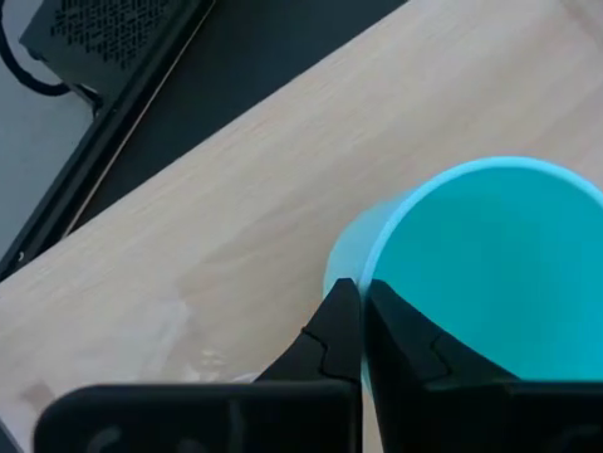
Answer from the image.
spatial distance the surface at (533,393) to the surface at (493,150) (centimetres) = 21.3
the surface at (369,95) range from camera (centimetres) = 22.1
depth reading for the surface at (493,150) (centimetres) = 22.0
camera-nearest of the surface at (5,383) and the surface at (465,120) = surface at (5,383)
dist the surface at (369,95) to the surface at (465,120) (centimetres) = 5.5
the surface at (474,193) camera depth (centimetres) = 12.5
